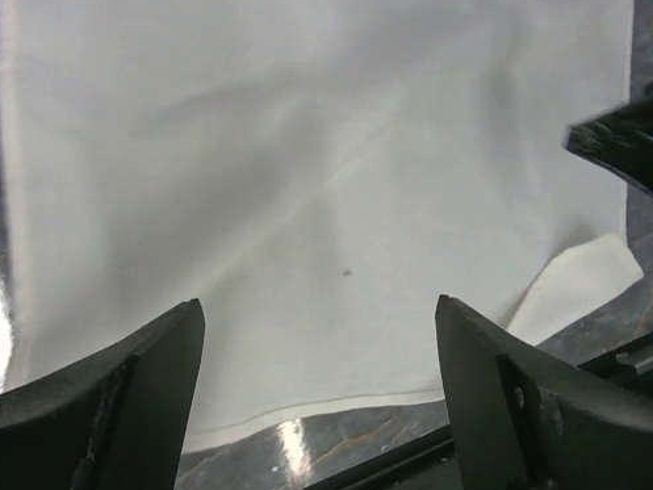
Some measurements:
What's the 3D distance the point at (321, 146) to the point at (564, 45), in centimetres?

~24.3 cm

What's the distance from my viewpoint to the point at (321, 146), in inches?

13.1 in.

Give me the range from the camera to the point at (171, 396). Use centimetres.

Around 11.8 cm.

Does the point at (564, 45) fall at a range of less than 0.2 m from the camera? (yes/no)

no

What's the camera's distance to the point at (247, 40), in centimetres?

The camera is 31.2 cm from the point at (247, 40).

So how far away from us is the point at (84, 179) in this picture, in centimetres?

It's roughly 27.4 cm from the lens.

